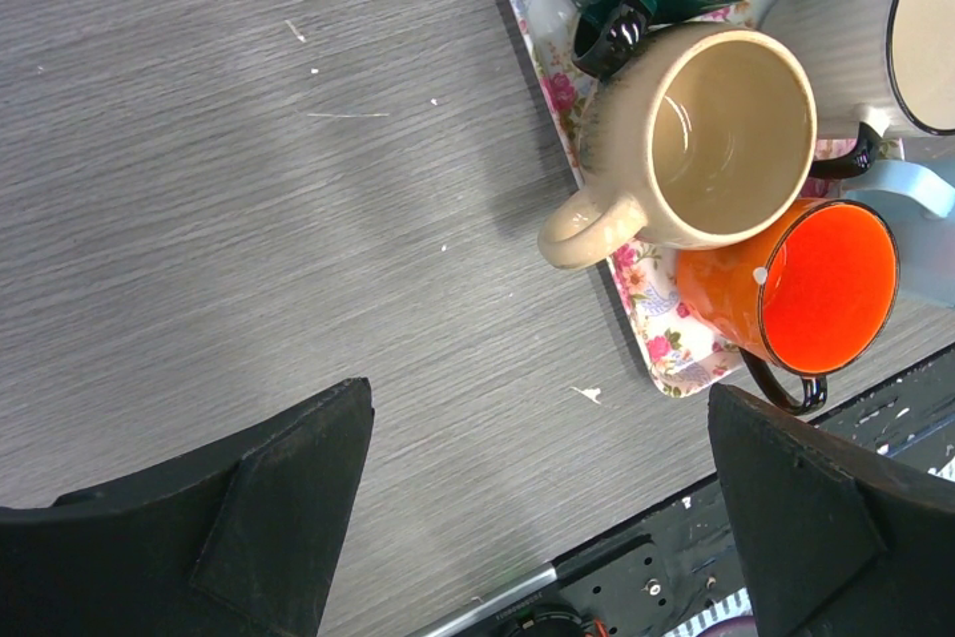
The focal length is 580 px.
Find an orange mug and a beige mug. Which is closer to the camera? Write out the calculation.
Orange mug: at (793, 291), depth ≈ 34.7 cm
Beige mug: at (698, 119), depth ≈ 29.6 cm
Compare the depths: 29.6 < 34.7
Closer: beige mug
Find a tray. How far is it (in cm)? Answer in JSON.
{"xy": [690, 358], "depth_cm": 37.1}
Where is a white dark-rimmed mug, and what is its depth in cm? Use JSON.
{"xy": [910, 60], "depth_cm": 25.9}
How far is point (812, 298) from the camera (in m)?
0.330
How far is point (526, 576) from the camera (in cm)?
37.6
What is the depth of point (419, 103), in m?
0.284
